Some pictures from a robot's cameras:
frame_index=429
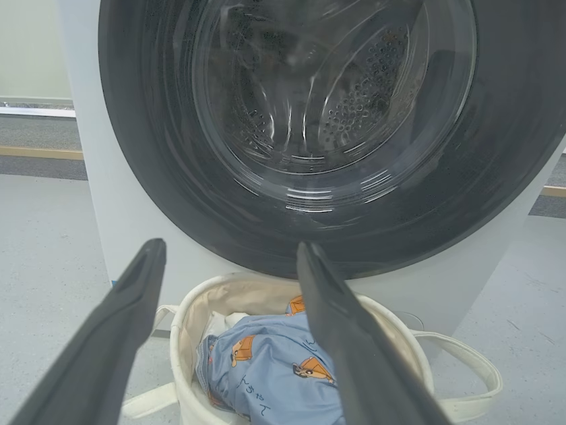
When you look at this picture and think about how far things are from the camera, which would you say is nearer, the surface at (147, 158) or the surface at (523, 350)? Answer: Between the surface at (147, 158) and the surface at (523, 350), the one closer to the camera is the surface at (147, 158).
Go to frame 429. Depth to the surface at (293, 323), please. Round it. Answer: The range from the camera to the surface at (293, 323) is 40 cm.
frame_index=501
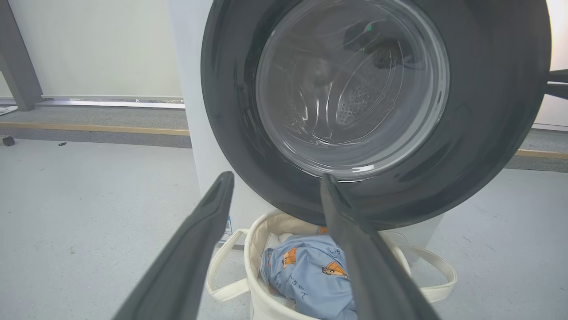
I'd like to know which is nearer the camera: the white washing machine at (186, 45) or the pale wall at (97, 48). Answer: Between the white washing machine at (186, 45) and the pale wall at (97, 48), the one closer to the camera is the white washing machine.
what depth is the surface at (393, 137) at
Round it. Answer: The camera sees the surface at (393, 137) at a depth of 40 cm.
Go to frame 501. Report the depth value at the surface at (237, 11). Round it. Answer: The surface at (237, 11) lies at roughly 31 cm from the camera.
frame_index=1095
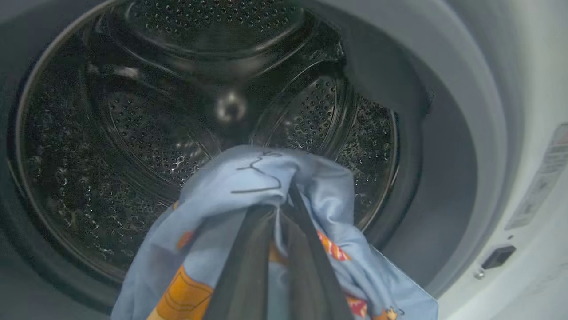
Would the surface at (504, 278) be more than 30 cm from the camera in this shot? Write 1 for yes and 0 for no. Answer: 0
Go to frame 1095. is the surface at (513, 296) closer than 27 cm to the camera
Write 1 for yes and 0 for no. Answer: 1
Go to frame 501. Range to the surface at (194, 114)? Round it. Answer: The distance from the camera to the surface at (194, 114) is 42 cm.
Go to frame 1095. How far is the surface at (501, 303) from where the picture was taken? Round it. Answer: Relative to the camera, the surface at (501, 303) sits at a depth of 16 cm.
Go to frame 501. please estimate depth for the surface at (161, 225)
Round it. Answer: The distance between the lens and the surface at (161, 225) is 67 cm.
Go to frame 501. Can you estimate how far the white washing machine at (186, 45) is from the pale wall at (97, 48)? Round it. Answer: The real-world distance between the pale wall at (97, 48) and the white washing machine at (186, 45) is approximately 120 cm.
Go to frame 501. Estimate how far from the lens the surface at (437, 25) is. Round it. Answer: The camera depth at the surface at (437, 25) is 29 cm.
